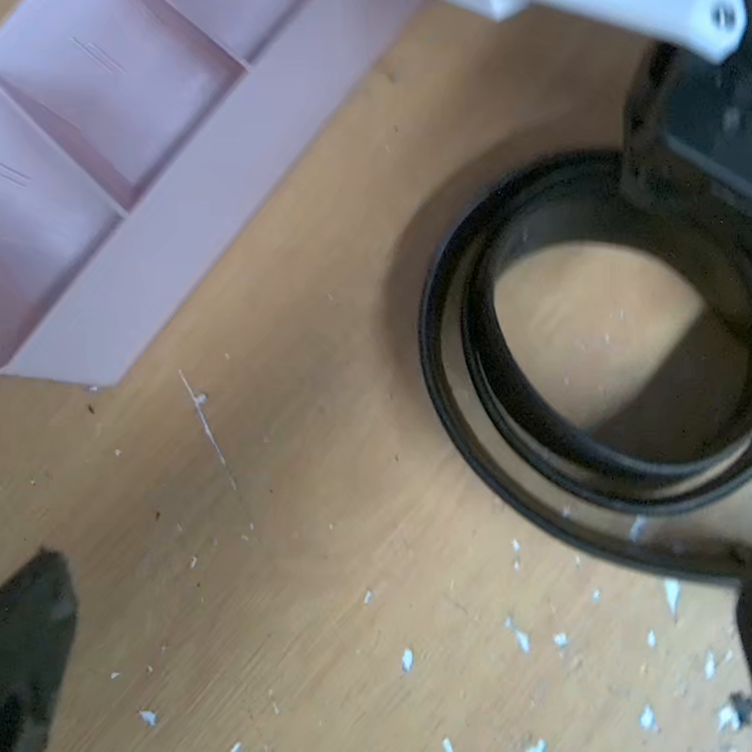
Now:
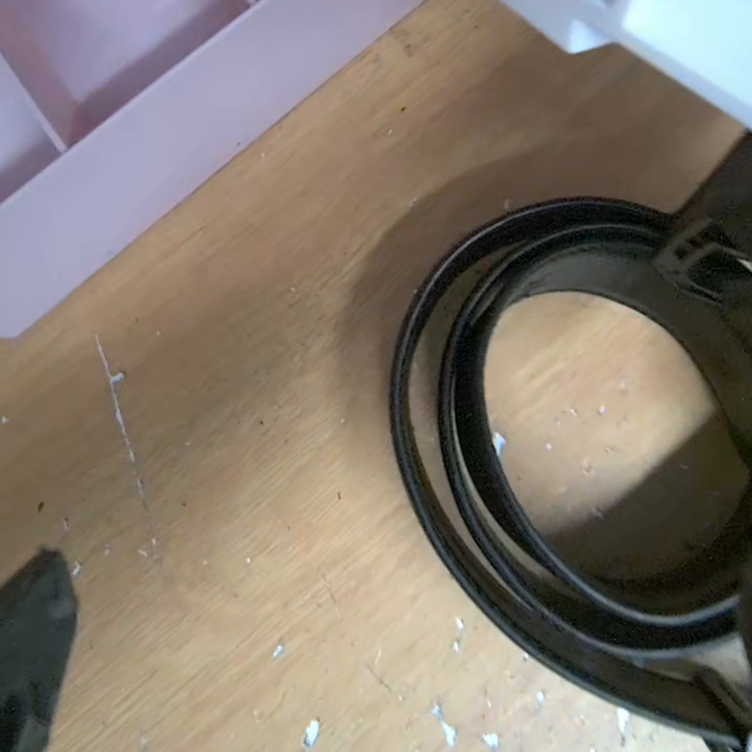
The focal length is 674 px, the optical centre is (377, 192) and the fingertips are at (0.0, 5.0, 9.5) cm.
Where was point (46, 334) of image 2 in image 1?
[140, 376]
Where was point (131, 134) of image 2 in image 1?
[176, 193]
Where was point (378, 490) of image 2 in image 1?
[428, 446]
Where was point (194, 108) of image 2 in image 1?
[218, 163]
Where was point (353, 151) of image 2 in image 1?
[362, 172]
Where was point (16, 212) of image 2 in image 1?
[99, 271]
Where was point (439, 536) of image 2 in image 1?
[477, 466]
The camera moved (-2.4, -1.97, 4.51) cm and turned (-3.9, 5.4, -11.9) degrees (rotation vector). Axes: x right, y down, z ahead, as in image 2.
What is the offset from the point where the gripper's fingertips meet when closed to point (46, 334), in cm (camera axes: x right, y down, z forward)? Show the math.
Same point in image 1: (140, 376)
Lens distortion: small, but non-square pixels can throw off triangulation
Estimated depth ≈ 25.3 cm
Right of the camera ≈ -12.5 cm
Down from the camera ≈ 5.0 cm
From the fingertips = (right, down, depth) − fingertips = (-12.5, 5.0, 25.3) − (0.0, 5.0, 9.5) = (-12.5, 0.0, 15.8) cm
Between the fingers? no
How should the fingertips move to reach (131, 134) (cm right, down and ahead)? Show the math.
Same point in image 1: (176, 193)
Lens distortion: small, but non-square pixels can throw off triangulation
Estimated depth ≈ 21.3 cm
Right of the camera = (x − centre x) × depth ÷ focal length = (131 − 377) × 21.3 ÷ 674 = -7.8 cm
Down from the camera = (y − centre y) × depth ÷ focal length = (134 − 192) × 21.3 ÷ 674 = -1.8 cm
From the fingertips = (right, down, depth) − fingertips = (-7.8, -1.8, 21.3) − (0.0, 5.0, 9.5) = (-7.8, -6.8, 11.8) cm
Between the fingers? no
